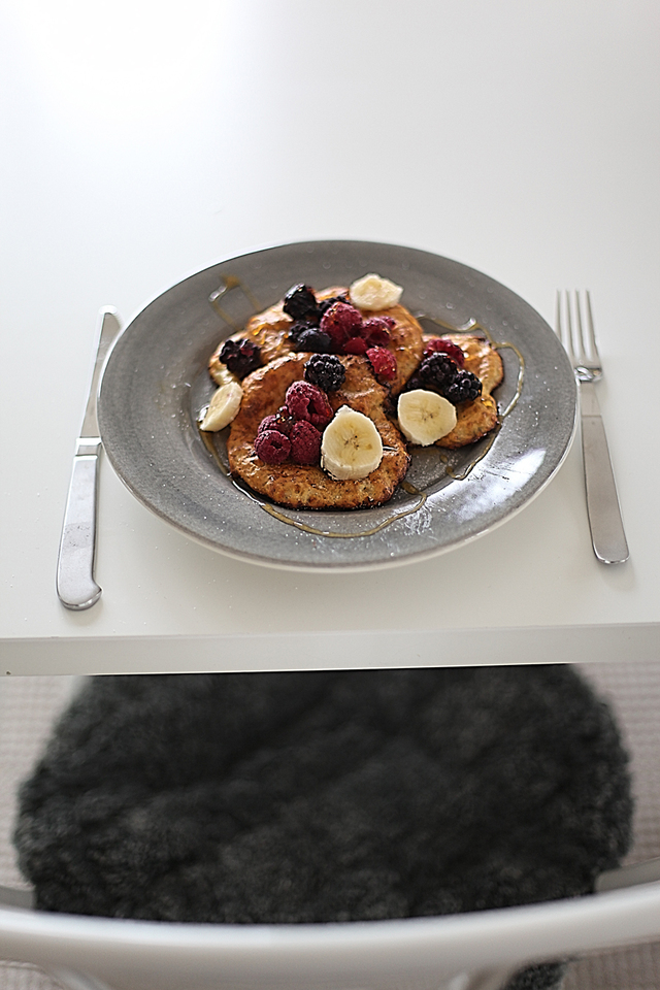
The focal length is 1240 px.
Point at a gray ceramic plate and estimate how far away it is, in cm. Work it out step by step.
Pixel: (433, 485)
Edges: (99, 410), (573, 419)
Size in the image = √((573 - 99)² + (419 - 410)²) = 474 px
Physical size ≈ 26.6 cm
Distance = focal length · physical size / size in the image = 1240 · 26.6 / 474 = 69.6 cm
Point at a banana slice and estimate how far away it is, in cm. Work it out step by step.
Pixel: (351, 446)
Edges: (348, 480), (353, 409)
Size in the image = √((353 - 348)² + (480 - 409)²) = 71 px
Physical size ≈ 3.8 cm
Distance = focal length · physical size / size in the image = 1240 · 3.8 / 71 = 66.4 cm
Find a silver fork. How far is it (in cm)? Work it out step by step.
Pixel: (592, 429)
Edges: (573, 293), (613, 563)
Size in the image = √((613 - 573)² + (563 - 293)²) = 273 px
Physical size ≈ 15.7 cm
Distance = focal length · physical size / size in the image = 1240 · 15.7 / 273 = 71.3 cm
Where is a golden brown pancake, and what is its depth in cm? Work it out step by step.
Pixel: (281, 343)
Edges: (221, 341), (421, 339)
Size in the image = √((421 - 221)² + (341 - 339)²) = 200 px
Physical size ≈ 12.1 cm
Distance = focal length · physical size / size in the image = 1240 · 12.1 / 200 = 75.0 cm
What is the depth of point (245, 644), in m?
0.640
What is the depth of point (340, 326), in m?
0.737
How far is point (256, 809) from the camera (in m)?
0.867
